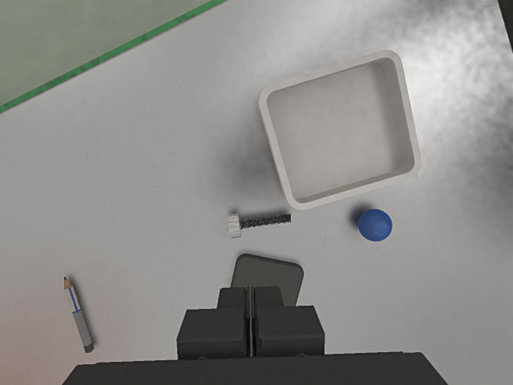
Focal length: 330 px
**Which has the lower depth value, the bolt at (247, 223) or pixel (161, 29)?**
The bolt at (247, 223).

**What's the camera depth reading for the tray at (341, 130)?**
324 mm.

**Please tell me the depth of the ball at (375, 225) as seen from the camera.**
314 mm.

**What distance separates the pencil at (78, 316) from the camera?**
346 mm.

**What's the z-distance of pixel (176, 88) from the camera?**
314 mm.

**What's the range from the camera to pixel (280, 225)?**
343 mm.

